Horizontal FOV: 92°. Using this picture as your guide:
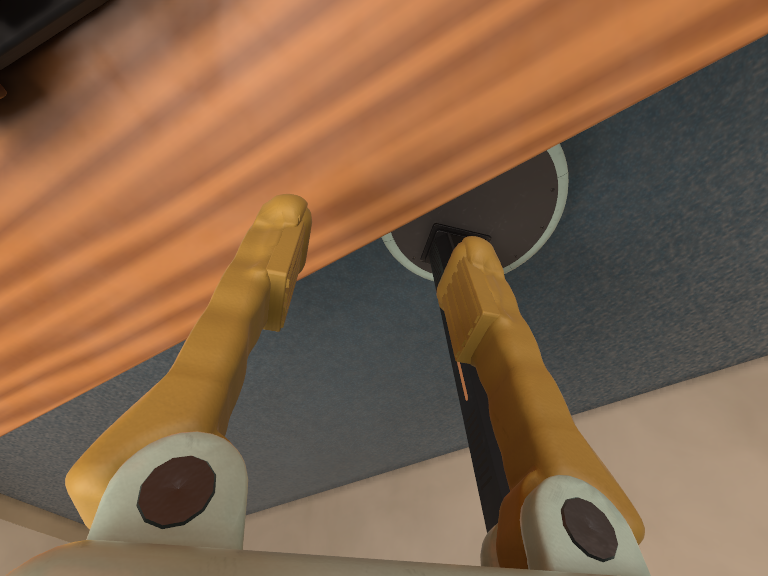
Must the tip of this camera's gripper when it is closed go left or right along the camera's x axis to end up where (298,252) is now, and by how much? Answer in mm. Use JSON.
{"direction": "left", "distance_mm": 23}

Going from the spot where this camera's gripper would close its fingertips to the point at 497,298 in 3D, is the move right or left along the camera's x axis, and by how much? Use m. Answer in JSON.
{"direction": "right", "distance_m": 0.036}

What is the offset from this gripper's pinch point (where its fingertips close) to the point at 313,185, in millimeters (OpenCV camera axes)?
(-32, -37, 41)

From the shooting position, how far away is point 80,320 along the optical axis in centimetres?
22.6

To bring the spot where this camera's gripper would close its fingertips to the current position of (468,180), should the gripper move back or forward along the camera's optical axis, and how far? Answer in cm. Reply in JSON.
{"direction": "forward", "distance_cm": 4.1}

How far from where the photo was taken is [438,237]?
0.83m

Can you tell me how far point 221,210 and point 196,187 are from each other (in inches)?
0.58

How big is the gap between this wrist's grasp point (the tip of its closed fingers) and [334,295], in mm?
1084

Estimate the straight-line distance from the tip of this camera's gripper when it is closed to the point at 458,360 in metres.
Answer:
0.05

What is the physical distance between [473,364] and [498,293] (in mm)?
23

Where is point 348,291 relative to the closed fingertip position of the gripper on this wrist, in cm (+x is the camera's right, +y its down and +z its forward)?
(-11.3, 2.4, 106.3)

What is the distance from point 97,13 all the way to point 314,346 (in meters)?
1.26

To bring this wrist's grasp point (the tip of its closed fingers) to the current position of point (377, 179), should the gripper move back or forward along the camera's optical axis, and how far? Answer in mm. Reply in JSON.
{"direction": "forward", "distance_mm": 40}

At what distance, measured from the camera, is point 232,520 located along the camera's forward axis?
1.94 inches

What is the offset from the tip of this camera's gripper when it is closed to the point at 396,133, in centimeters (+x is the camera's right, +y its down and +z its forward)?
(0.7, -5.6, 2.8)

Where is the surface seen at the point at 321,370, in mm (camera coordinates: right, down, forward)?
(-241, 318, 1427)

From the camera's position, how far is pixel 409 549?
158.9cm

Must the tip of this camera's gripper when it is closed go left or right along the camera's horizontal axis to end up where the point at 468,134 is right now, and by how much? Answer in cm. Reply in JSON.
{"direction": "right", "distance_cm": 3.9}

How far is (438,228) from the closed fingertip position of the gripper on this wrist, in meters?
0.72

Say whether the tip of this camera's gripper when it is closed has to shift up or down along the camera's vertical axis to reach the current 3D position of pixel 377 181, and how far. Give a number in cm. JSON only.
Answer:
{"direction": "up", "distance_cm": 3.8}
